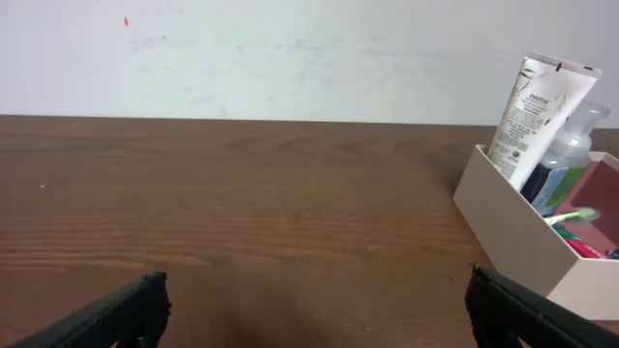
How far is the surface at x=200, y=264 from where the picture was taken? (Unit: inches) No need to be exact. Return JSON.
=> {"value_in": 13}
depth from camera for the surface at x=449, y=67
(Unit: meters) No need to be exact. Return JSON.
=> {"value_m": 0.60}
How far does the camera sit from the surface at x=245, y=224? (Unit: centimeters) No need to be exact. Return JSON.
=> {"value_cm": 38}
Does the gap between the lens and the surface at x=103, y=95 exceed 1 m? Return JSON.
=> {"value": false}
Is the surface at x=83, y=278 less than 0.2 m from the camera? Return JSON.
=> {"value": false}
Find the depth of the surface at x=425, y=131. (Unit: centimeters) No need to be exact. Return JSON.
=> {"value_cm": 64}
